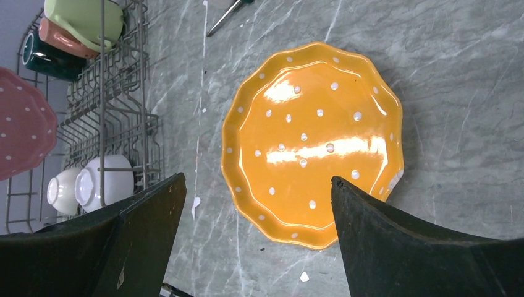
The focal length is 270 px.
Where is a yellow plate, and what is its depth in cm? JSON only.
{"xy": [311, 129], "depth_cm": 26.8}
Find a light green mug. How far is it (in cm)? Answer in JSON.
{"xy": [75, 15], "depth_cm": 45.2}
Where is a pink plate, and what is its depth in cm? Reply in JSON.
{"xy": [28, 117], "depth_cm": 47.3}
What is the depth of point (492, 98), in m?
0.20
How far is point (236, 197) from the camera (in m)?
0.30
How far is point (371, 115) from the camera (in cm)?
23.5
